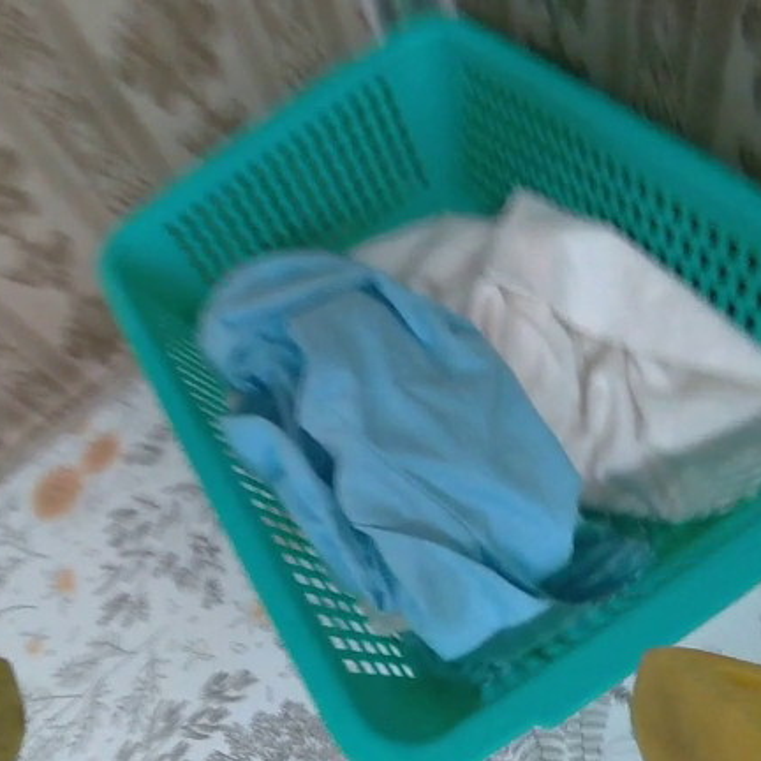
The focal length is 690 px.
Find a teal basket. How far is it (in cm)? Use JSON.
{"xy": [279, 194], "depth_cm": 43.7}
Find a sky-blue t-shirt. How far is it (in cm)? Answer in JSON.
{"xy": [402, 441], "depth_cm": 27.0}
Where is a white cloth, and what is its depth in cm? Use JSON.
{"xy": [631, 370], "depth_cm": 33.0}
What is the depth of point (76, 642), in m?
0.41
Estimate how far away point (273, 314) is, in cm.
33.7
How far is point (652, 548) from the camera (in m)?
0.31
